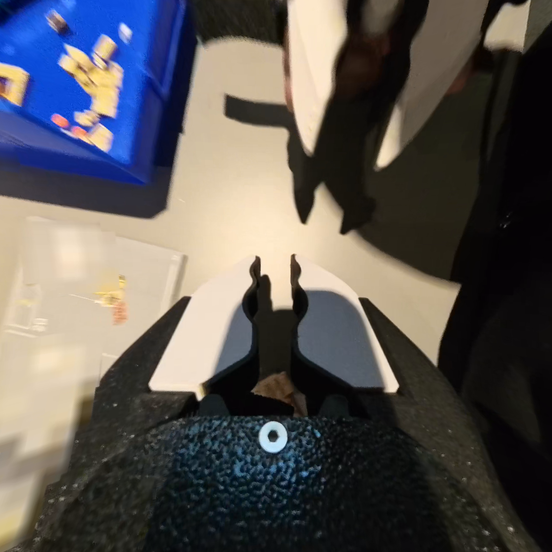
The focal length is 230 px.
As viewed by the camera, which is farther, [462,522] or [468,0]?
[468,0]

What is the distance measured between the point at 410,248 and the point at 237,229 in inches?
5.62

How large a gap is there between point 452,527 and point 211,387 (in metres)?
0.054

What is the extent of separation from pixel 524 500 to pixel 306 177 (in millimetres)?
254

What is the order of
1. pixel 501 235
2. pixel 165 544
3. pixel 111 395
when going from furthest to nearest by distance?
pixel 501 235
pixel 111 395
pixel 165 544

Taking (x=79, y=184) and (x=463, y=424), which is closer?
(x=463, y=424)

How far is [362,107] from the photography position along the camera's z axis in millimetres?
197

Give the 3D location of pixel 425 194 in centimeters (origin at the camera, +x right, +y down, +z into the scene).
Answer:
(12.4, -6.8, 19.5)

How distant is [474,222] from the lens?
19.4 cm

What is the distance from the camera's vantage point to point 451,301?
0.191m

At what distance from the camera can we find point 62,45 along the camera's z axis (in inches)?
7.64

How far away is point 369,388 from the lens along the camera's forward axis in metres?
0.062

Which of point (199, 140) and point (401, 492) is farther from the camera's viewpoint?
point (199, 140)

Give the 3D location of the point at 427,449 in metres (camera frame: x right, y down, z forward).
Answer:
(0.033, 0.038, 0.051)

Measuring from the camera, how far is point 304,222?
0.636ft

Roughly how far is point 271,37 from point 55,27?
193 mm

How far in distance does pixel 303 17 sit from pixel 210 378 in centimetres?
13.8

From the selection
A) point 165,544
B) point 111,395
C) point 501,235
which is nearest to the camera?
point 165,544

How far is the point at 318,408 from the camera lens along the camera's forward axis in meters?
0.184

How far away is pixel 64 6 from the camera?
195mm

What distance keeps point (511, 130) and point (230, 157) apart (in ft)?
0.770

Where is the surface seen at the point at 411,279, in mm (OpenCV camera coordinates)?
(112, 3, 192)

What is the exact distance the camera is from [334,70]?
98mm
